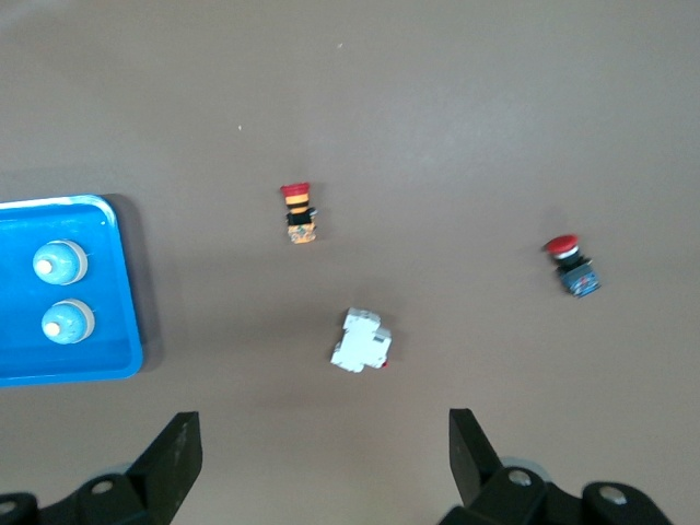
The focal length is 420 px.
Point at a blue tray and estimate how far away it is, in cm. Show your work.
Location: (111, 354)
Endpoints: (59, 199), (72, 381)
Size in the image = √((72 - 59)² + (381 - 199)²) = 182 px
Actual size ≈ 26.3 cm
Depth = focal length × actual size / size in the image = 420 × 26.3 / 182 = 60.7 cm
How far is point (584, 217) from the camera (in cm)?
55.7
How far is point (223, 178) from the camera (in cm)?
57.5
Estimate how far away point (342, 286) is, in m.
0.594
